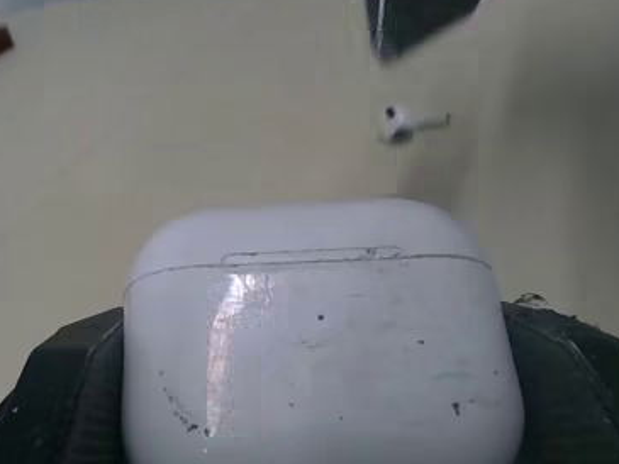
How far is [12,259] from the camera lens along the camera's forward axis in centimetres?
29.4

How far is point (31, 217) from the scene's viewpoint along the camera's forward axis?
0.325 meters

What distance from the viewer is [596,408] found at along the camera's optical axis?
0.230ft

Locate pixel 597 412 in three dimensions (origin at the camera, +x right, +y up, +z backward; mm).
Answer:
(30, -19, -70)

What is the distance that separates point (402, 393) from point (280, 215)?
0.031 m

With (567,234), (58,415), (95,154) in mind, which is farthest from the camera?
(95,154)

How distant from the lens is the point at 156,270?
8.8 centimetres

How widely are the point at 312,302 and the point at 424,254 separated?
0.056 ft

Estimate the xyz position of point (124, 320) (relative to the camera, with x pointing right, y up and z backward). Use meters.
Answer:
(-0.025, -0.012, -0.088)

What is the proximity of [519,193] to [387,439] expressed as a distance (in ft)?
0.607

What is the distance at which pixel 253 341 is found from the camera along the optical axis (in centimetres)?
8.0

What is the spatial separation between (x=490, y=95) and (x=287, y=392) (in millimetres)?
261

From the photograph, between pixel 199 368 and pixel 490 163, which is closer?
pixel 199 368

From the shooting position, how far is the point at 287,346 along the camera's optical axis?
7.9 centimetres

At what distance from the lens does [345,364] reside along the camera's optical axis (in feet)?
0.256

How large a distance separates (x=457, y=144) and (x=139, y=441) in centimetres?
22.8

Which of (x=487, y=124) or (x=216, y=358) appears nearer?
(x=216, y=358)

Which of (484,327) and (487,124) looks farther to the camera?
(487,124)

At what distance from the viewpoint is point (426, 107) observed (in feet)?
1.032

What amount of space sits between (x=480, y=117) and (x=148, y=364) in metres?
0.243

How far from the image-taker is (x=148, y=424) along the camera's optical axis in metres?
0.077

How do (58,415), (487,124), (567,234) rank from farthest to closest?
(487,124) → (567,234) → (58,415)

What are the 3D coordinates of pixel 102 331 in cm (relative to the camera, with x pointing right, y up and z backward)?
(-2.7, -1.3, -8.5)
